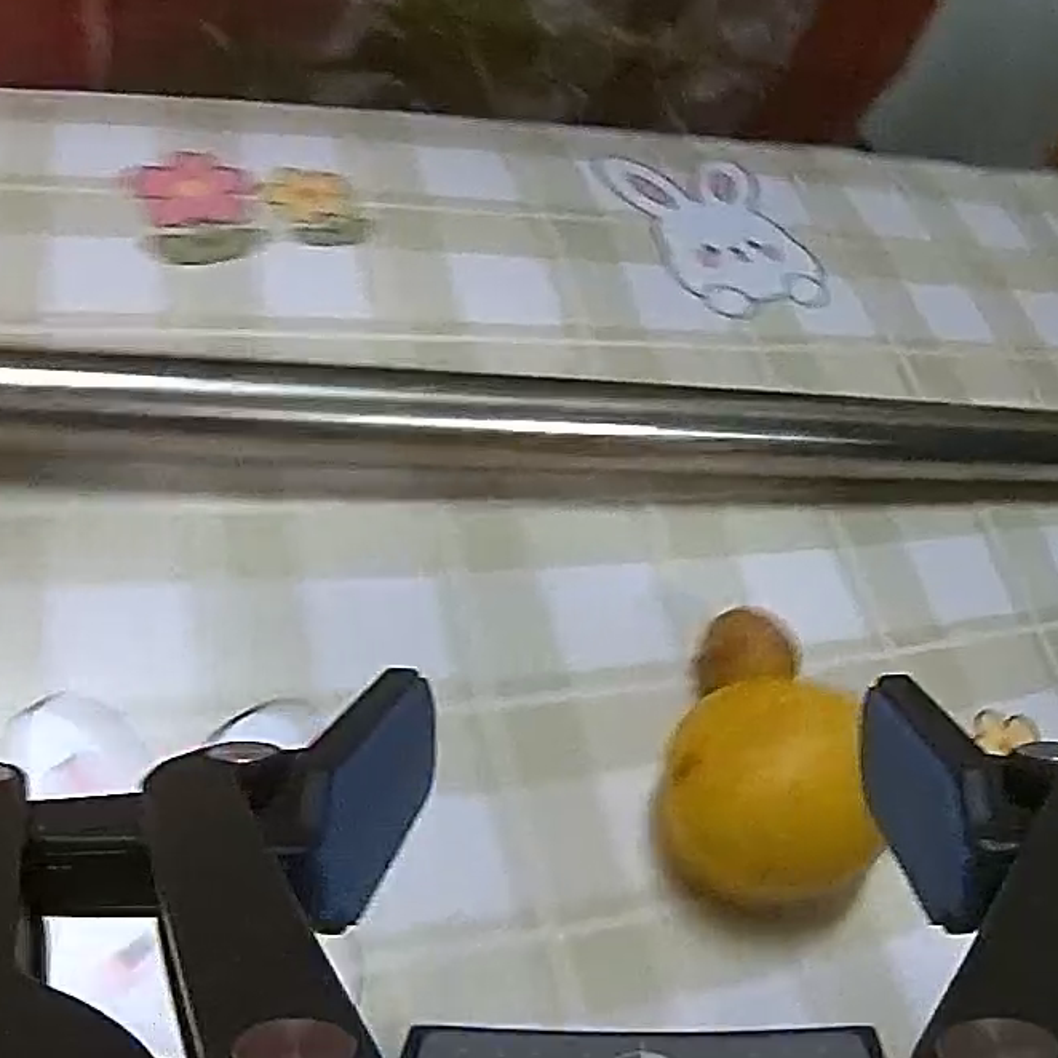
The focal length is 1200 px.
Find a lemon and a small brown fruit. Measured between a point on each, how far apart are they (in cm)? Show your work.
Lemon: at (767, 811), depth ≈ 24.2 cm
Small brown fruit: at (743, 648), depth ≈ 28.5 cm
Offset across the image ≈ 2.7 cm
Depth offset = 28.5 - 24.2 = 4.3 cm
Straight-line distance = √(offset across the image² + depth offset²) = √(2.7² + 4.3²) = 5.1 cm
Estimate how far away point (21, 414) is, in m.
0.252
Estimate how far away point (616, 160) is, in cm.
44.4
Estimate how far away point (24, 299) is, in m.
0.296
